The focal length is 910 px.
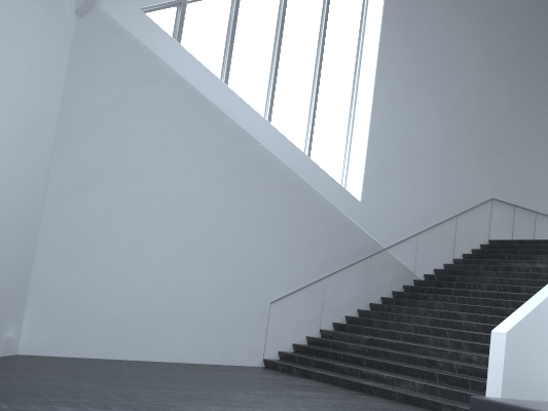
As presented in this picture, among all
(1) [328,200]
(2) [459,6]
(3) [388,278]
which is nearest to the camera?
(1) [328,200]

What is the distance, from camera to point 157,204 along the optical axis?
54.2ft

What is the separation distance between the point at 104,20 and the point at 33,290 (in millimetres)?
4674

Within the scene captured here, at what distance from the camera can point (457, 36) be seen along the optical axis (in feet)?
74.6

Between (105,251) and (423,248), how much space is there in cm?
881

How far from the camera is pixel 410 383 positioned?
14.6 meters

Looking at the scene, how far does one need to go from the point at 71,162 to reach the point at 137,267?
2.23 metres

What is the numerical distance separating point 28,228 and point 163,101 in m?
3.56

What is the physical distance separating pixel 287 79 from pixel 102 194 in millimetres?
5539

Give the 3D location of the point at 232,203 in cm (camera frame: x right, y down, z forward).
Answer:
(-79, -4, 1773)

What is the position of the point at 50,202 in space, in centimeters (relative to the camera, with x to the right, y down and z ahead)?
(-360, -5, 1510)

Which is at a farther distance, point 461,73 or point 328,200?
point 461,73

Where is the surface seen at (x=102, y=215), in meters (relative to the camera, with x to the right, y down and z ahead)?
(-2.90, 0.16, 15.75)

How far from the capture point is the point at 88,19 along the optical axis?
1549 centimetres

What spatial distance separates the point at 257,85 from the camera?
18.9 meters

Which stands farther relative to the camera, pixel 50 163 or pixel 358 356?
pixel 358 356

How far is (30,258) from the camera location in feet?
48.4

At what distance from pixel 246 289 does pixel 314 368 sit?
2055 mm

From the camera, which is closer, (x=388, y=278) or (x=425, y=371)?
(x=425, y=371)

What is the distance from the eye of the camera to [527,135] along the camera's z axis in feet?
82.3

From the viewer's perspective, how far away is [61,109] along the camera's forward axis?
1518 centimetres

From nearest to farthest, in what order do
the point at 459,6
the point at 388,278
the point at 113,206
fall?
the point at 113,206 → the point at 388,278 → the point at 459,6

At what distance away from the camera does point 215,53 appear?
1815cm
